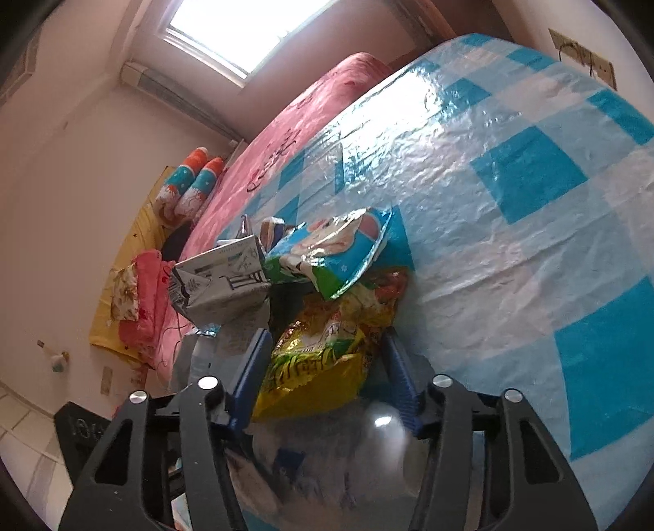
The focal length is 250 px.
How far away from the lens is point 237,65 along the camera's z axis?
6.227 ft

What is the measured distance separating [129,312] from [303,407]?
1772mm

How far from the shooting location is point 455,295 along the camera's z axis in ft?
0.360

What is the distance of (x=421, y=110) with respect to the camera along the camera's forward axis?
0.617ft

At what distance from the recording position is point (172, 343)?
935 mm

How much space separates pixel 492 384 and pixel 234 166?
7.017 feet

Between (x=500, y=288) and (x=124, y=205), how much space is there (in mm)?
2712

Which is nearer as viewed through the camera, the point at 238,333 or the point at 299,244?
the point at 299,244

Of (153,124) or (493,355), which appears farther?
(153,124)

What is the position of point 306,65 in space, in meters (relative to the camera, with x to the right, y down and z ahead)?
(-0.221, -1.961, 1.813)

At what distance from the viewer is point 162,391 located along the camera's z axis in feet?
4.649

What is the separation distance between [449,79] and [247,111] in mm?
2871

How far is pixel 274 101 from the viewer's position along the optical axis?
2198 millimetres

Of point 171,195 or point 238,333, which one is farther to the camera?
point 171,195

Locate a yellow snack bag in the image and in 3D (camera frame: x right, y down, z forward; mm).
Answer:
(322,355), at (-3, 34, 97)

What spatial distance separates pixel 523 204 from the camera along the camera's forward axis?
0.316 ft

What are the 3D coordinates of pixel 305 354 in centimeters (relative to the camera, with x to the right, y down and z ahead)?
(-1.0, 3.5, 10.3)

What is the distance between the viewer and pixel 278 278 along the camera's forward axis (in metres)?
0.169
